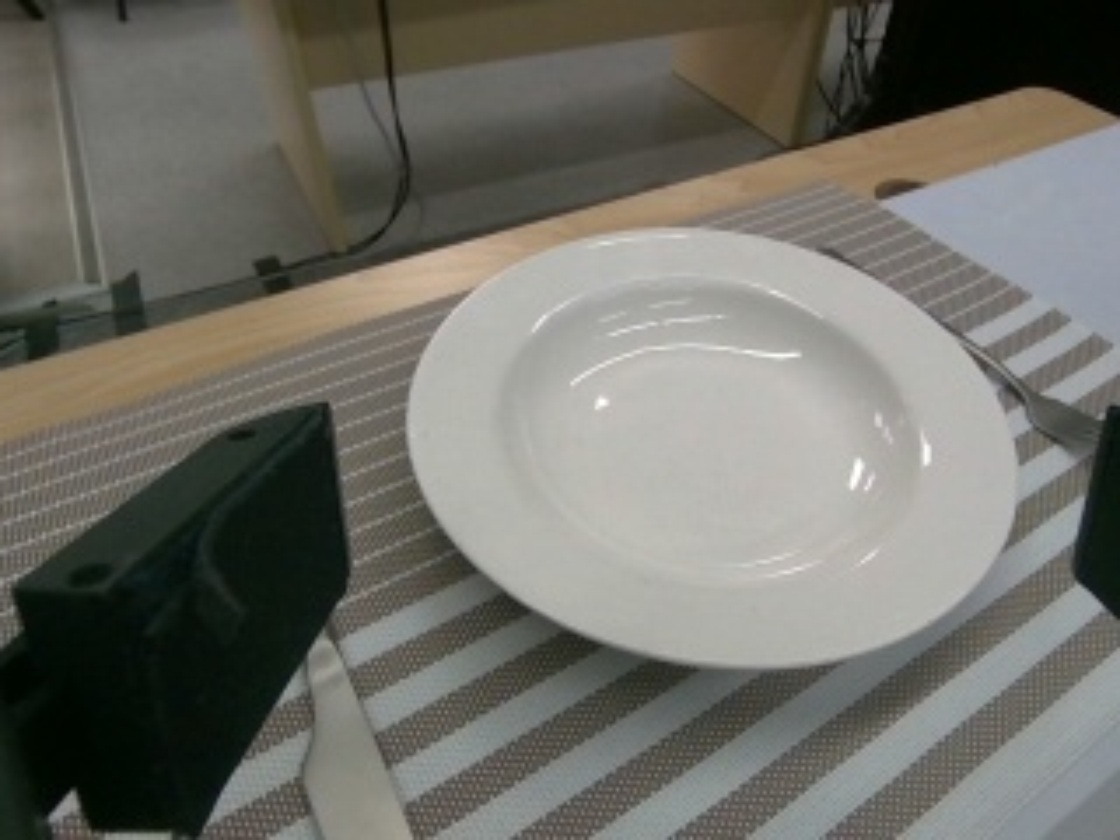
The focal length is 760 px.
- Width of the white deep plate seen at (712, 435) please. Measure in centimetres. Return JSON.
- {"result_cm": 20.6}
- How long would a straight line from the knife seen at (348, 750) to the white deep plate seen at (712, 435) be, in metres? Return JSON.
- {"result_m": 0.166}
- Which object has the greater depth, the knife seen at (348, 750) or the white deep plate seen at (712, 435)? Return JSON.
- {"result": "white deep plate"}
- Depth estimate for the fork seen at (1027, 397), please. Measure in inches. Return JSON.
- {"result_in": 13.1}
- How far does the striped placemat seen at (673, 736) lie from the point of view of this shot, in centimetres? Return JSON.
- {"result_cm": 22.2}
